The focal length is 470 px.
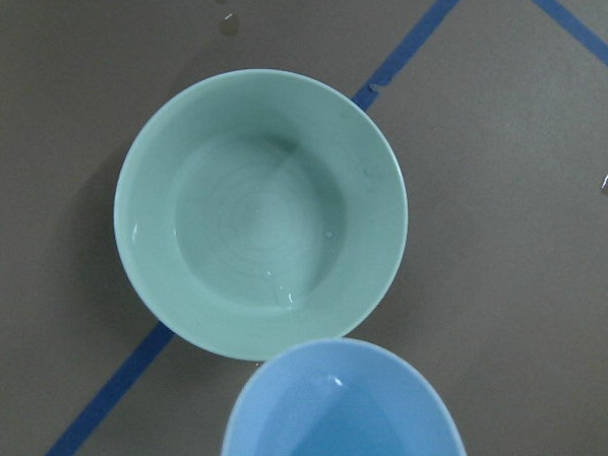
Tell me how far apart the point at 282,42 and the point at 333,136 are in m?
0.066

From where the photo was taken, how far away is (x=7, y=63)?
227 millimetres

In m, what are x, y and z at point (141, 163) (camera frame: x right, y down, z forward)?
(-0.067, -0.027, 0.193)

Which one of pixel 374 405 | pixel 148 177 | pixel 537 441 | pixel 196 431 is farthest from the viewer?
pixel 537 441

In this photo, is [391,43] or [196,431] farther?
[391,43]

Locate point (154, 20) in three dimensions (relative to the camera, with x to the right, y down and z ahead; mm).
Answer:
(-76, -105, 237)

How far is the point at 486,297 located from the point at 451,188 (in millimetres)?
60

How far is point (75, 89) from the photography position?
23.0 centimetres

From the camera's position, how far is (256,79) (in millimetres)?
196

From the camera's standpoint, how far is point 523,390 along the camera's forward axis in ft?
0.808

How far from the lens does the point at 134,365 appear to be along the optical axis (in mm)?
224

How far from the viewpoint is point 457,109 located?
252mm

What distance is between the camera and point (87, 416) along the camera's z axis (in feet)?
0.721

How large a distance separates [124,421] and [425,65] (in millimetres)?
236

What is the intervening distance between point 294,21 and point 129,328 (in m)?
0.177

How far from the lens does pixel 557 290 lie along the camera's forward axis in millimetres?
252

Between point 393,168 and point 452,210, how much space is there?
2.59 inches

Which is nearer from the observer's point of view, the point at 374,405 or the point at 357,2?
the point at 374,405

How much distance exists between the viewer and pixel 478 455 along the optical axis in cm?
24.2

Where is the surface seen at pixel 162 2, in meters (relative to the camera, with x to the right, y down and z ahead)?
(-0.072, -0.115, 0.238)

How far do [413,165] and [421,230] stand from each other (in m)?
0.034

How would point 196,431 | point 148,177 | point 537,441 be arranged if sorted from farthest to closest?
point 537,441
point 196,431
point 148,177
